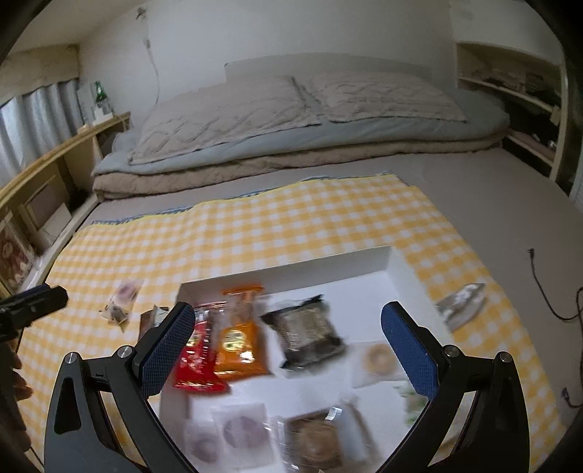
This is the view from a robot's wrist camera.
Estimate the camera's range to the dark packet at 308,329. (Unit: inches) 9.2in or so.
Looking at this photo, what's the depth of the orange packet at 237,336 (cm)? Around 23.7cm.
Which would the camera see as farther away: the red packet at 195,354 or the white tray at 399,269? The white tray is further.
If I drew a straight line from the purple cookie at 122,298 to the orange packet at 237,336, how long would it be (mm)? Best guess: 255mm.
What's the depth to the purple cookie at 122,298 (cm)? About 31.9cm.
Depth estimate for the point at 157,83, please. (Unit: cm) Roughly 76.4cm.
